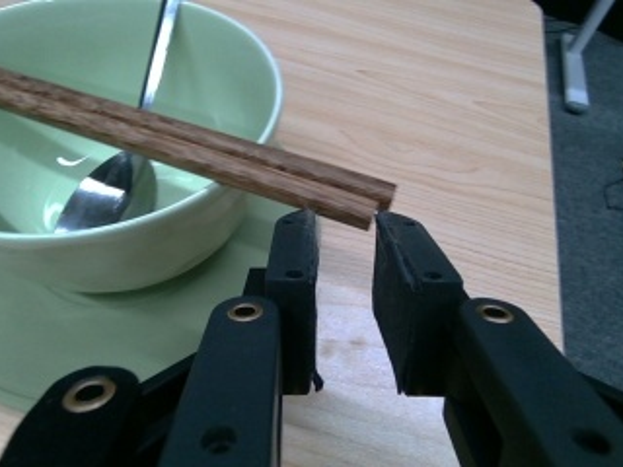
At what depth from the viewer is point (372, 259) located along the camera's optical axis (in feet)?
0.606

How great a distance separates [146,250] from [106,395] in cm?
6.0

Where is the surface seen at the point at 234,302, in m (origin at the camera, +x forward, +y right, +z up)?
(0.074, -0.013, -0.012)

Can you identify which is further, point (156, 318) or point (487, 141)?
point (487, 141)

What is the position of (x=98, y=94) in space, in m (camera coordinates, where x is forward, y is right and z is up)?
(0.182, -0.092, 0.060)

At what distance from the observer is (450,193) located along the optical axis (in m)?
0.213

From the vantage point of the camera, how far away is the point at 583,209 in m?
1.111

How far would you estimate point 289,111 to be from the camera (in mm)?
240

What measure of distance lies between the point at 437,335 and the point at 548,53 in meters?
1.863

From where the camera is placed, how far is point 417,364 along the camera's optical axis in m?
0.079

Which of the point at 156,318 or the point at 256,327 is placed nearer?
the point at 256,327

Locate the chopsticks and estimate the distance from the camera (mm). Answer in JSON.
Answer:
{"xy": [143, 133], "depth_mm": 101}

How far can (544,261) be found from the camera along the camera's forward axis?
0.630 ft

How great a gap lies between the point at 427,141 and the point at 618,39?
199.7cm

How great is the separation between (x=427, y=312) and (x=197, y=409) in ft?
0.138

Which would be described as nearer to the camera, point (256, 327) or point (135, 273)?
point (256, 327)

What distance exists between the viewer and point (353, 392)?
150 mm

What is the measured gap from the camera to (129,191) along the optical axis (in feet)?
0.500
